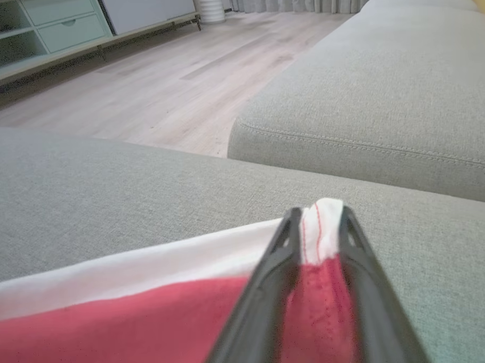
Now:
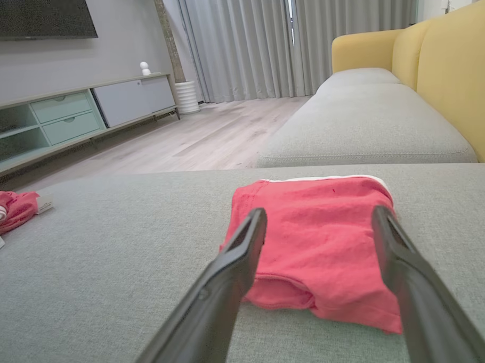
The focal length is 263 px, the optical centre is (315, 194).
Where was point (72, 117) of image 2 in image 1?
[72, 20]
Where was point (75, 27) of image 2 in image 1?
out of view
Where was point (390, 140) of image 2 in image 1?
[458, 128]
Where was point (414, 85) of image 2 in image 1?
out of view
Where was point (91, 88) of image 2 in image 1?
out of view
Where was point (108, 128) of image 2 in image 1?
[115, 36]
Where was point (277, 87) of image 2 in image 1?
out of view
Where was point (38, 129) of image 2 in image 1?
[32, 33]
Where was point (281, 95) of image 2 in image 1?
[321, 9]
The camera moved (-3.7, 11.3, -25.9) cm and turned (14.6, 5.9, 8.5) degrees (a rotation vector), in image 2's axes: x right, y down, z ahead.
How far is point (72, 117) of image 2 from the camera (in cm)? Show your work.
Same point in image 1: (72, 20)
Lens distortion: too large to triangulate
Estimated depth ≈ 181.2 cm
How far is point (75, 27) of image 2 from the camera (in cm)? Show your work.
Same point in image 1: out of view, so can't triangulate
Estimated depth ≈ 201.5 cm
